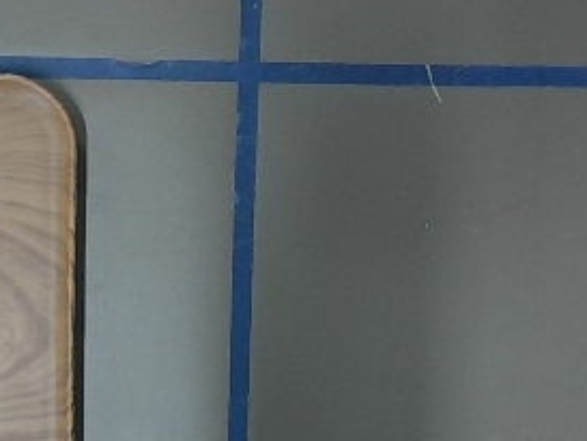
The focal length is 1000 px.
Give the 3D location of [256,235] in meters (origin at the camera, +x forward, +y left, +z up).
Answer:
(0.488, 0.018, -0.007)

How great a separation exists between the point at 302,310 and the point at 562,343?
0.130 metres

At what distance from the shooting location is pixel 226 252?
487mm

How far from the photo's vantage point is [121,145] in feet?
1.565

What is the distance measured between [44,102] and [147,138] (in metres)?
0.052

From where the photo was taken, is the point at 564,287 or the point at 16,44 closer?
the point at 16,44

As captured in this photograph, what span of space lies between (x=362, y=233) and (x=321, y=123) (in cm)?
5.7

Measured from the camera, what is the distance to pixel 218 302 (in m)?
0.489

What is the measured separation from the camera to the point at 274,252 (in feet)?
1.606

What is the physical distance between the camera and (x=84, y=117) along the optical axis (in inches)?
18.66

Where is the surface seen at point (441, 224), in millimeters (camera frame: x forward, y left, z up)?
(497, -72, -2)

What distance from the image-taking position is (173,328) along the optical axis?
0.488 m

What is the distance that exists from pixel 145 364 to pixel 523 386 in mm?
189

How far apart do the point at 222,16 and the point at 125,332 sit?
0.525ft

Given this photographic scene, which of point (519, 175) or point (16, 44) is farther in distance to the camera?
point (519, 175)

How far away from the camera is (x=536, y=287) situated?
505 millimetres

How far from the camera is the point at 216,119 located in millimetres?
481

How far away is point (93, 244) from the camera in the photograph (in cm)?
48.0

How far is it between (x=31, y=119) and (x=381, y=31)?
0.566 feet

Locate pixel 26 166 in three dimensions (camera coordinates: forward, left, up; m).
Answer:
(0.471, 0.128, 0.026)
